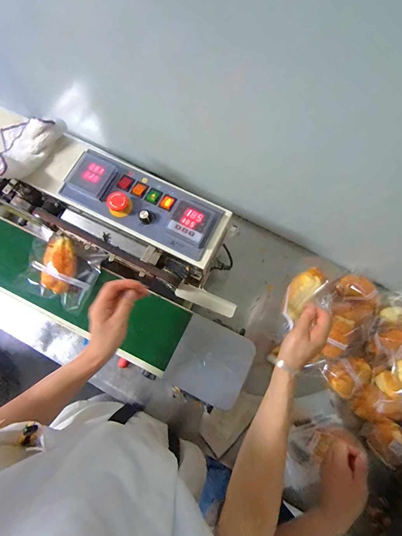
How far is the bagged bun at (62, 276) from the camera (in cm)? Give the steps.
Edges: (29, 254), (95, 284)
True size ≈ 15.5 cm
Size in pixels = sqrt((95 - 29)^2 + (284 - 254)^2) = 72 px
Focal length ≈ 270 px
Distance from the camera = focal length * true size / size in pixels = 270 * 15.5 / 72 = 58.1 cm
